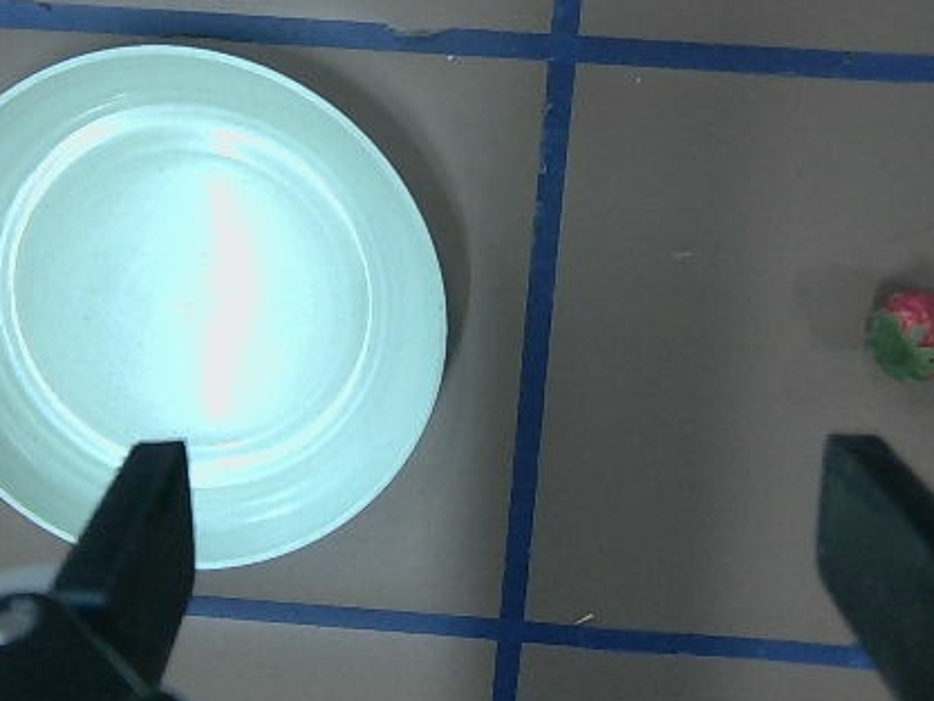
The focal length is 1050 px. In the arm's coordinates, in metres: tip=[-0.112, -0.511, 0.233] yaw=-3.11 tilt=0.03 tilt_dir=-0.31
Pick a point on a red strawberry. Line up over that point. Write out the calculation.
Red strawberry: at (919, 325)
Going straight down, the gripper lands at: (491, 190)
Error right in the picture ~ 0.148 m
Error up in the picture ~ -0.044 m
Picture right, in the arm's axes = (cos(yaw), sin(yaw)) = (cos(-3.11), sin(-3.11)) = (-1.000, -0.032)
Picture up, in the arm's axes = (-sin(yaw), cos(yaw)) = (0.032, -1.000)
Move = error right * picture right + error up * picture up = 0.148 * (-1.000, -0.032) + (-0.044) * (0.032, -1.000) = (-0.149, 0.039) m
Goal = tip + move = (-0.112, -0.511) + (-0.149, 0.039) = (-0.261, -0.472) m
Length of the move = sqrt((-0.149)**2 + 0.039**2) = 0.154 m
Lined up to begin with (within 0.02 m)? 0.154 >= 0.02, so no
